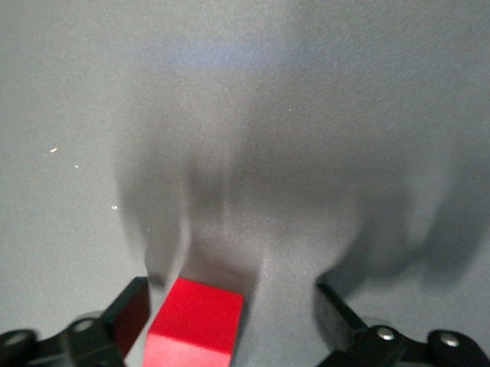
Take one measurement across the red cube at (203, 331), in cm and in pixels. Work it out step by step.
Physical size ≈ 3.4 cm
Edge pixels: (153, 320), (235, 339)
Size in pixels = √((235 - 153)² + (339 - 320)²) = 84 px
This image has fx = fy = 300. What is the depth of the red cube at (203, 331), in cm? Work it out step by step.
Depth = focal length × physical size / size in pixels = 300 × 3.4 / 84 = 12.1 cm
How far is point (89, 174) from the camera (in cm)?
13.4
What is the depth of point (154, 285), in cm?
14.9
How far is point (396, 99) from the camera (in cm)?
10.6
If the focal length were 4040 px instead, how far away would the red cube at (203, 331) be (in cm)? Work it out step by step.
Depth = focal length × physical size / size in pixels = 4040 × 3.4 / 84 = 163.5 cm
